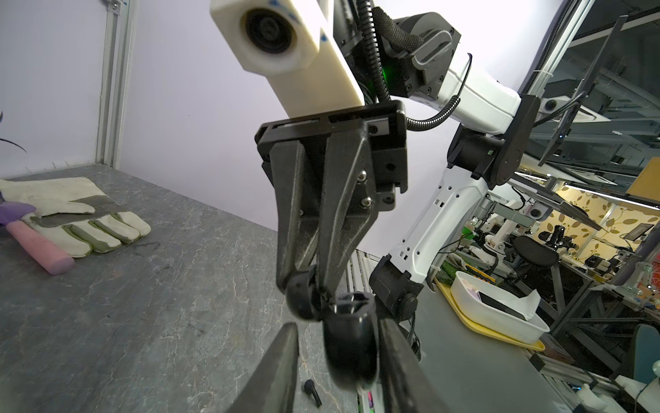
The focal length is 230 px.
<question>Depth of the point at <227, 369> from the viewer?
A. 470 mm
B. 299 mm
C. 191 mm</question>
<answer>B</answer>
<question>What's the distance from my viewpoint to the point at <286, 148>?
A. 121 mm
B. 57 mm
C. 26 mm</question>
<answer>A</answer>
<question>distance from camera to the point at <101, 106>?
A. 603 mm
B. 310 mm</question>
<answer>A</answer>
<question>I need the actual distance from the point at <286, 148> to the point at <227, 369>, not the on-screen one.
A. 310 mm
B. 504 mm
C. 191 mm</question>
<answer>A</answer>
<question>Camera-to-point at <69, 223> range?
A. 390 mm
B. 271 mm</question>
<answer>A</answer>
